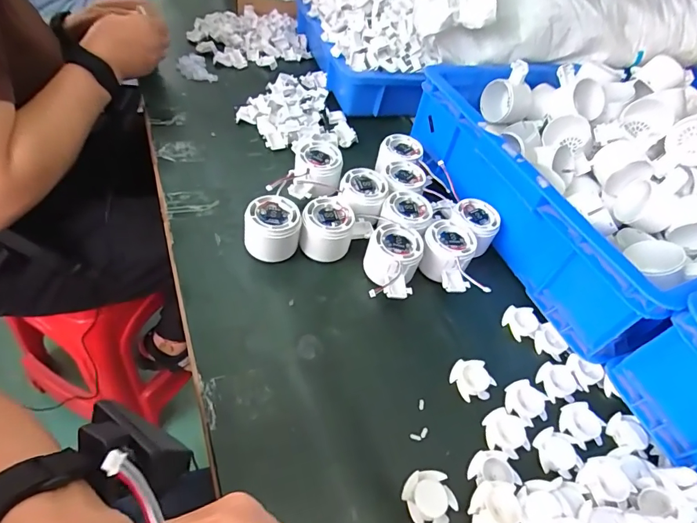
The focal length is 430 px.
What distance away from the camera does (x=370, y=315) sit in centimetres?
45.6

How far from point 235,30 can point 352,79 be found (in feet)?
0.996

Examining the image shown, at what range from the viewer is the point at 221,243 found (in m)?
0.480

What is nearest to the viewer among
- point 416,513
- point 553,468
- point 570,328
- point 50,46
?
point 416,513

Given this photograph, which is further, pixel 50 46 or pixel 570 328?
pixel 50 46

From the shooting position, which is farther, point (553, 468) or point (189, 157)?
point (189, 157)

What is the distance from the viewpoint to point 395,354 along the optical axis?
432 millimetres

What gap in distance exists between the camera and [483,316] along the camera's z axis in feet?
1.600

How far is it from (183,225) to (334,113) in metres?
0.317

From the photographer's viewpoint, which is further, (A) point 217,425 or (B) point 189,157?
(B) point 189,157

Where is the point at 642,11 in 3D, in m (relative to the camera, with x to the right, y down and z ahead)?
(0.444, -0.377, 0.655)

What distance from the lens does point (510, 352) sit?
0.465 meters

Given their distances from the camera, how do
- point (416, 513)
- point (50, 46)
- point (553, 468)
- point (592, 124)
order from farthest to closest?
point (592, 124) > point (50, 46) > point (553, 468) > point (416, 513)

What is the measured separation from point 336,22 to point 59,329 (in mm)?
700

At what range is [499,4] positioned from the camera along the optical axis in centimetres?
66.0

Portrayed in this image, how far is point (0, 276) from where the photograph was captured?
0.590 metres

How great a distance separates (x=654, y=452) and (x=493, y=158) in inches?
13.31

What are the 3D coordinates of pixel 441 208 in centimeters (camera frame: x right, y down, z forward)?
(11.7, -6.7, 54.5)

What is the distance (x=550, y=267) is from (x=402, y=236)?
165mm

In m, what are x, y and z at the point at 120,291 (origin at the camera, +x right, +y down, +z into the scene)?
(-0.359, 0.048, 0.682)

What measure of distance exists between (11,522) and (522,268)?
0.491 metres

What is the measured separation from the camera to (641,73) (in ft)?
2.162

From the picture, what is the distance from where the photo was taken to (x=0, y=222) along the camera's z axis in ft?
1.566
